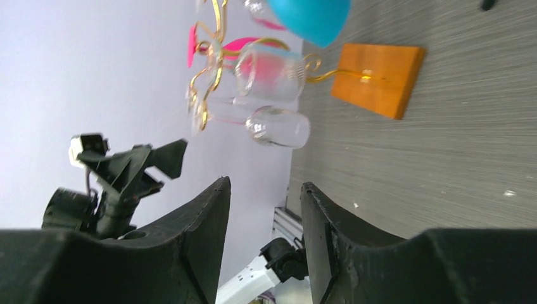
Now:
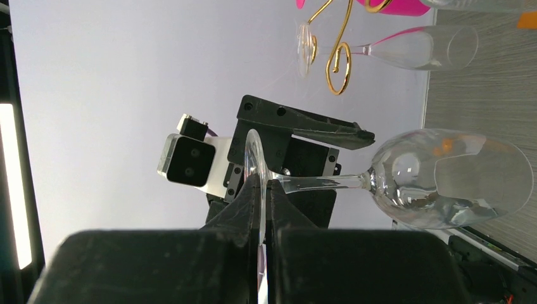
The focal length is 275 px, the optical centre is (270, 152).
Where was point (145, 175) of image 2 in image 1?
[44, 186]
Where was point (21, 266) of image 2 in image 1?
out of view
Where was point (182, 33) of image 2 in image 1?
[96, 62]
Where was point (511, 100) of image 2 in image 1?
[331, 139]
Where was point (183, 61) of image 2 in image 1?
[95, 86]
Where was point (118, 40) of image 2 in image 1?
[28, 59]
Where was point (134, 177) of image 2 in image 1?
[31, 188]
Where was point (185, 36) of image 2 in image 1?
[99, 65]
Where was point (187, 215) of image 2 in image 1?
hidden
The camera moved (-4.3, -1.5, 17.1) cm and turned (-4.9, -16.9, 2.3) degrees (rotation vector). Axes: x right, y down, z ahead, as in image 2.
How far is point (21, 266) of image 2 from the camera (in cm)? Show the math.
Same point in image 1: out of view, so can't triangulate
Estimated depth ≈ 189.4 cm
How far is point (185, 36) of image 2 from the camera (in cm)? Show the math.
Same point in image 1: (99, 65)
Lens distortion: small
Without the rotation = (99, 65) rotated by (4.9, 16.9, -2.3) degrees = (190, 56)
Disparity in y = 56 - 36 = 20 px
Pixels from centre = 56 - 152 = -96 px
Depth = (focal length * move down - pixels from centre * move ahead) / disparity = (275 * (-1.5) - (-96) * 17.1) / 20 = (-412.5 - (-1641.6)) / 20 = 1229.1 / 20 = 61.5 cm
